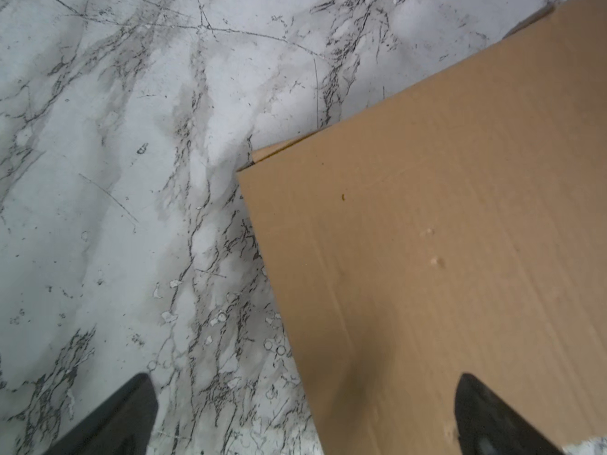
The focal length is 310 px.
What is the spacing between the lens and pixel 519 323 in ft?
0.38

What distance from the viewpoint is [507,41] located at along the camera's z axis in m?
0.13

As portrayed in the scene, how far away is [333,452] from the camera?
12.3 centimetres

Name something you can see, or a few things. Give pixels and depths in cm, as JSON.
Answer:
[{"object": "box", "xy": [491, 244], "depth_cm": 12.3}]

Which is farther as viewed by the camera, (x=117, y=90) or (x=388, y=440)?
(x=117, y=90)

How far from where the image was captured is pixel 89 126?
0.20m

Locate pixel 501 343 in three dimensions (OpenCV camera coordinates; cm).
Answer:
(7.3, 4.0, 11.7)

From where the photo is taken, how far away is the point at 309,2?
219 mm

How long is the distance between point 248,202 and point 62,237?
128 mm

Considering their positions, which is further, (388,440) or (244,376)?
(244,376)

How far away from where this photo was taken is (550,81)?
129 mm

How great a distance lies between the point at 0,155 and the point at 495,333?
0.29 metres

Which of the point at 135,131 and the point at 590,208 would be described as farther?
the point at 135,131

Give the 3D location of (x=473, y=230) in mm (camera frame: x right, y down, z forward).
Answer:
(68, 1, 125)

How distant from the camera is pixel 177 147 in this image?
0.647 ft

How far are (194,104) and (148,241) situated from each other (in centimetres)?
8.9

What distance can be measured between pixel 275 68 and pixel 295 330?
0.538 ft

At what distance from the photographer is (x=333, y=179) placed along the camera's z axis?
139mm
